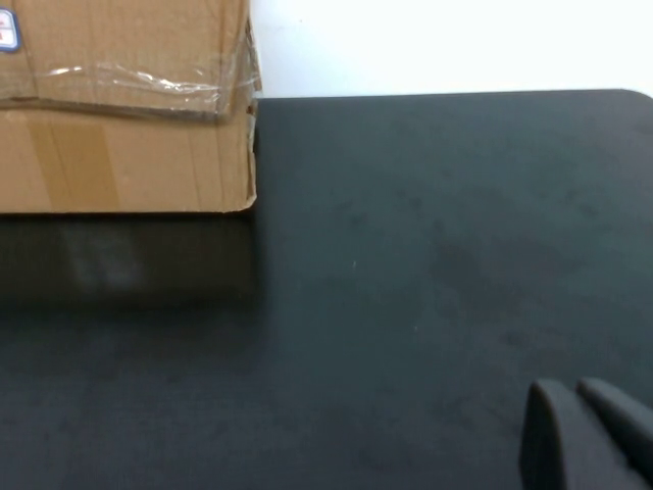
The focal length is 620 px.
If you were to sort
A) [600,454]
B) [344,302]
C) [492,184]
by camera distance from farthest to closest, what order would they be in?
[492,184] > [344,302] > [600,454]

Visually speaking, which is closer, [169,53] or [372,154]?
[169,53]

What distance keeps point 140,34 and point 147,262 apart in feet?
0.52

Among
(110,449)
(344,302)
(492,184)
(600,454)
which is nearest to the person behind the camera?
(600,454)

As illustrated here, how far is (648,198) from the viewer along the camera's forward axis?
0.54 m

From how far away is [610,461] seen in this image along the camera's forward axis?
0.09 meters

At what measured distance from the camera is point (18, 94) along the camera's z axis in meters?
0.40

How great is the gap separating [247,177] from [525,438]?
0.38 metres

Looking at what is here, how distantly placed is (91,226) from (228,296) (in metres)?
0.13

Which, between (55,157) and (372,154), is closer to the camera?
(55,157)

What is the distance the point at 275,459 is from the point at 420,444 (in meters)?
0.08

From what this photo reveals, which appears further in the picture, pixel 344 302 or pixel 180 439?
pixel 344 302

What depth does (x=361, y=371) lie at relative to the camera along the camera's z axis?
382 millimetres

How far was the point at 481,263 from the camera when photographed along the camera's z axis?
464mm

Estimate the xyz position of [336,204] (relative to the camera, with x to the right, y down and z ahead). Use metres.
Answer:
(0.010, -0.045, 0.511)

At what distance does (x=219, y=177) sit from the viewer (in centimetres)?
46.7

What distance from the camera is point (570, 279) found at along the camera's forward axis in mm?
456

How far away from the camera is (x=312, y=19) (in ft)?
2.03

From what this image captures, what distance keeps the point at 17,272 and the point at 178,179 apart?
0.421ft

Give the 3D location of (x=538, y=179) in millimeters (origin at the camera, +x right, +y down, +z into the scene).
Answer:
(190, -71, 554)

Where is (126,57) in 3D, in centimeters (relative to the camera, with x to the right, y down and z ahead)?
(-12.3, -12.4, 38.7)

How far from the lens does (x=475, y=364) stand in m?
0.39

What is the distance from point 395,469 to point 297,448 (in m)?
0.05
